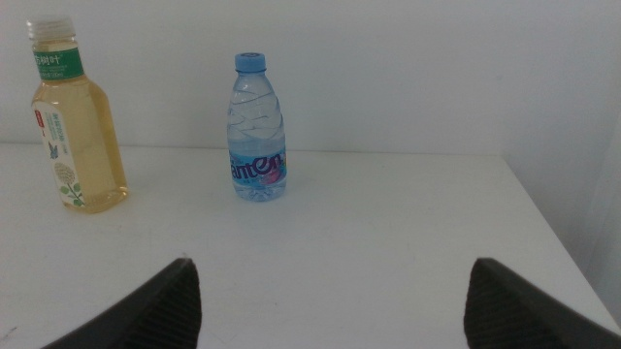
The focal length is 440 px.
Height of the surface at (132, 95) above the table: 8 cm.
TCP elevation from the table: 18 cm.
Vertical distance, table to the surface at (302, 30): 17 cm.
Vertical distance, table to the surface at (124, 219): 0 cm.
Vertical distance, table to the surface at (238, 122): 10 cm.
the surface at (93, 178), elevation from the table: 4 cm.
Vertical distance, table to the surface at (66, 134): 10 cm.
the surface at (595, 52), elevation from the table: 15 cm.
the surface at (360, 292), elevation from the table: 0 cm.
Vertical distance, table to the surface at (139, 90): 9 cm.
